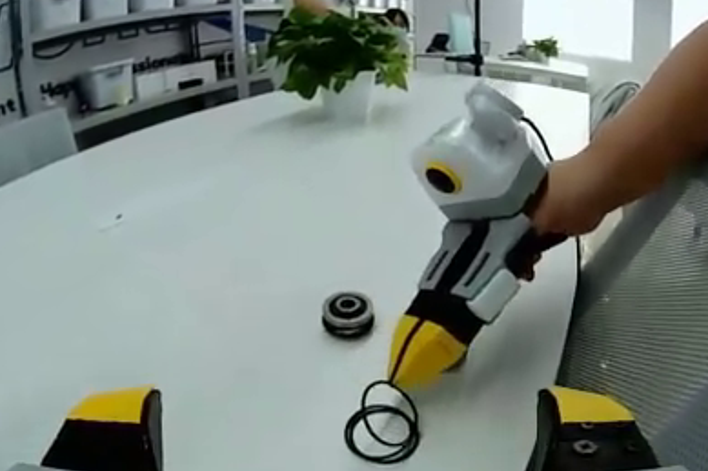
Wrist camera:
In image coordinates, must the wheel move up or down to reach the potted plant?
up
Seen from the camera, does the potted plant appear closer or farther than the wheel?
farther
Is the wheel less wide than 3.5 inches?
yes
